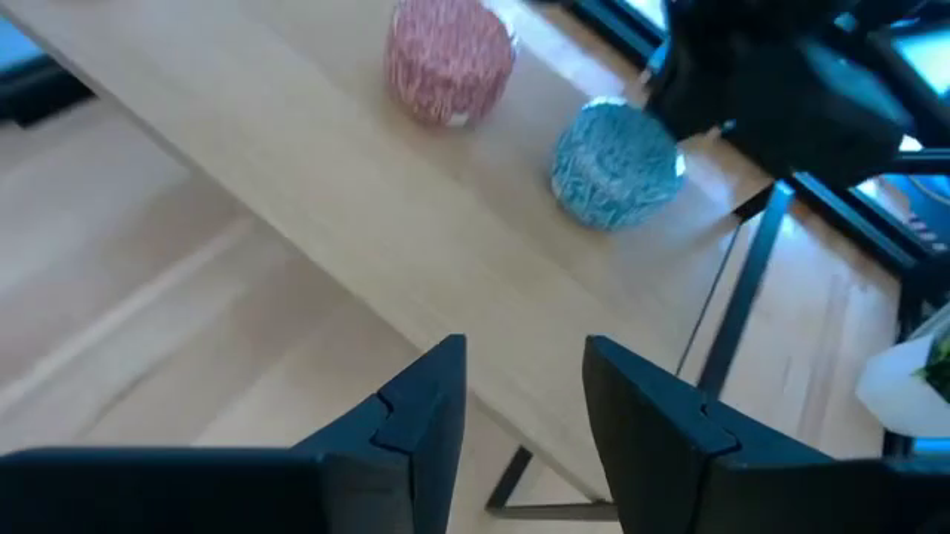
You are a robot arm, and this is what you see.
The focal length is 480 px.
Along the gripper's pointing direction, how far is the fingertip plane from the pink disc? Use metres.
About 0.141 metres.
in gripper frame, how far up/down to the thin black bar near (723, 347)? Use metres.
0.044 metres down.
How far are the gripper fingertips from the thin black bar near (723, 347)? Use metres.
About 0.133 metres.
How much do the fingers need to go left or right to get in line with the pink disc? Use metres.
0.024 metres to the left.
